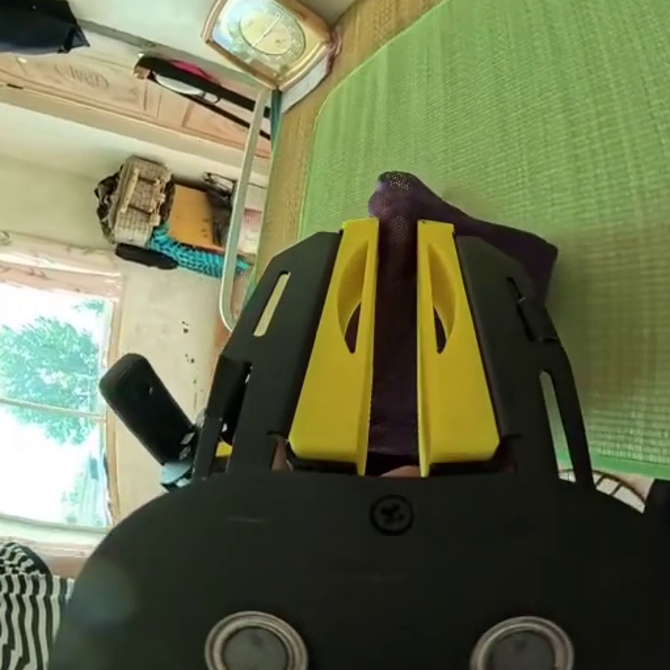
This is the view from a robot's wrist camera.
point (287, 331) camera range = 8 cm.
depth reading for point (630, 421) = 23 cm.
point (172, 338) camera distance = 248 cm.
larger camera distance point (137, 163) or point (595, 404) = Point (137, 163).
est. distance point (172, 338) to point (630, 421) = 263 cm.
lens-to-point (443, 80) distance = 41 cm.
